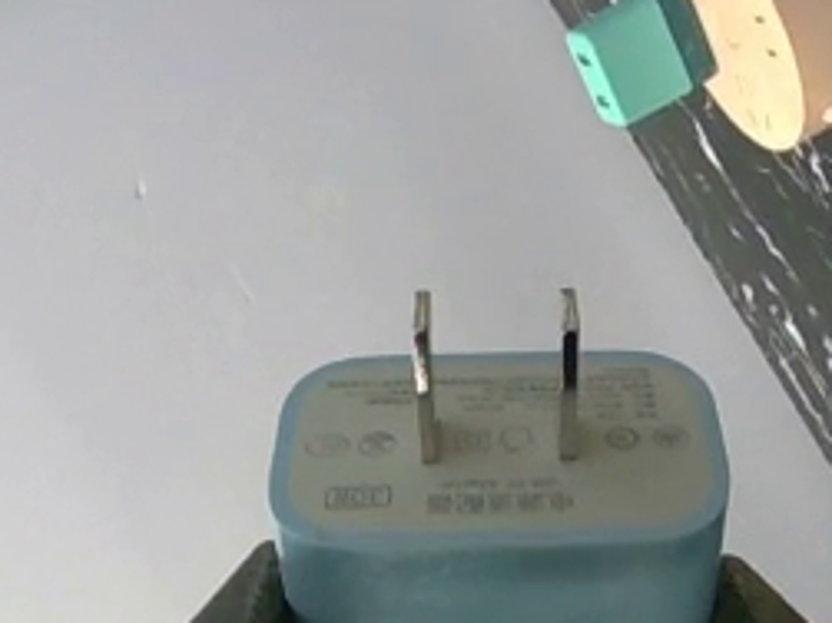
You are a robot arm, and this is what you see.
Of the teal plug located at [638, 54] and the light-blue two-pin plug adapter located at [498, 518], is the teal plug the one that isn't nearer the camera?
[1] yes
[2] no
1
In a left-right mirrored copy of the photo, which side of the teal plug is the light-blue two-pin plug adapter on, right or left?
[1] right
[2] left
1
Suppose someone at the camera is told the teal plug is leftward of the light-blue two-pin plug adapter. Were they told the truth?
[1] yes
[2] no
2
